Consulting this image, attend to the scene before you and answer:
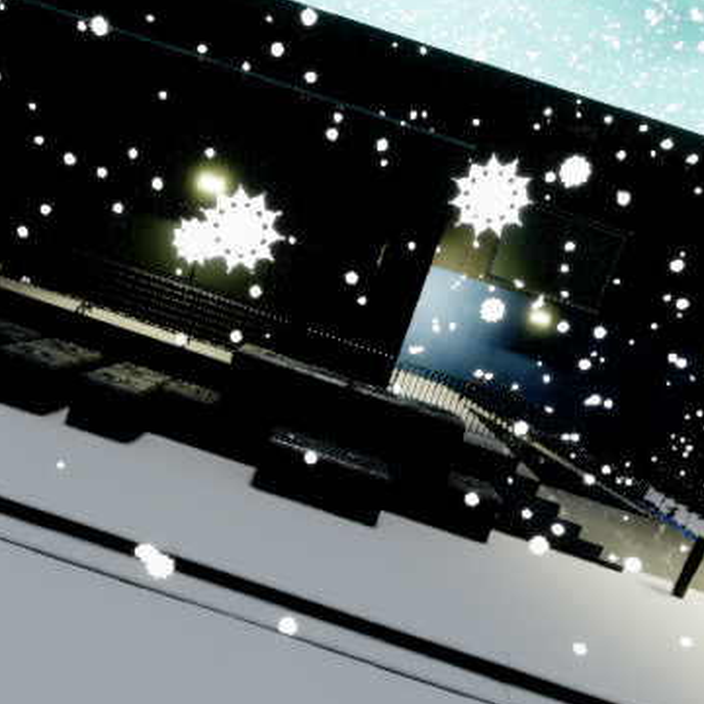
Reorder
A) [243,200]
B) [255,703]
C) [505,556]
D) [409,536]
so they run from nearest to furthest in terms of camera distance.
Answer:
[243,200], [255,703], [409,536], [505,556]

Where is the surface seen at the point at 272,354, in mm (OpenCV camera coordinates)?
(-1359, 90, 10510)

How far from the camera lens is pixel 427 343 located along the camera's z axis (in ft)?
69.3

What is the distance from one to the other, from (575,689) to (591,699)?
21 cm

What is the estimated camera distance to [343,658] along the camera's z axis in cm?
605

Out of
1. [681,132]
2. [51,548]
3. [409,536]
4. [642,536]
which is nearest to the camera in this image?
[51,548]

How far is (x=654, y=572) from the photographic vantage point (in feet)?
41.6

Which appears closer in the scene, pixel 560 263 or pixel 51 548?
pixel 51 548

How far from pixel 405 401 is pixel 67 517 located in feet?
18.7

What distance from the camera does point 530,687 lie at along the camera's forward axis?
258 inches

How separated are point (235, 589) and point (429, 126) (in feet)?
55.4

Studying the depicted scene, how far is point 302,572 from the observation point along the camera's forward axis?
702 centimetres

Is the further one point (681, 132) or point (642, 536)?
point (681, 132)

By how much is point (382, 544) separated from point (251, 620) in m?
3.06

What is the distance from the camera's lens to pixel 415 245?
12.4 metres

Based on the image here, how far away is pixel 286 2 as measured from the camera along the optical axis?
63.3 feet

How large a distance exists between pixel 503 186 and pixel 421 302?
1977cm

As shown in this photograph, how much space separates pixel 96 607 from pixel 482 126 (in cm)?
1880

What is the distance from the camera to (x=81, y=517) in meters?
6.44

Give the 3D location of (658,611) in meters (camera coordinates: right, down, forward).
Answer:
(4.87, 4.18, 10.01)

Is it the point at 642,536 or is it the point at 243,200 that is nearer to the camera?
the point at 243,200

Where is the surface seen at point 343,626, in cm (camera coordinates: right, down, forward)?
(-10, 297, 648)

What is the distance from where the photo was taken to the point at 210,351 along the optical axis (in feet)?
38.4
